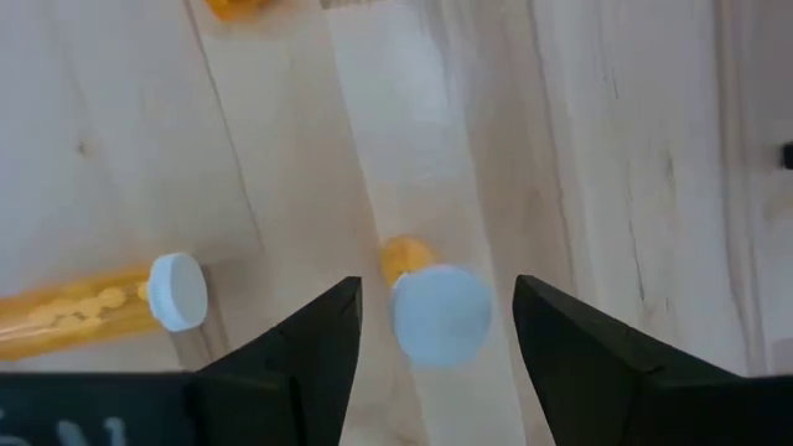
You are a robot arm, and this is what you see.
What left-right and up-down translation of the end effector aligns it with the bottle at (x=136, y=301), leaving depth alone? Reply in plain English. Move 10.0 centimeters left and 1.5 centimeters down.
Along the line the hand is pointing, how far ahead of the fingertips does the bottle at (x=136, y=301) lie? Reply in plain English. 2.0 centimeters.
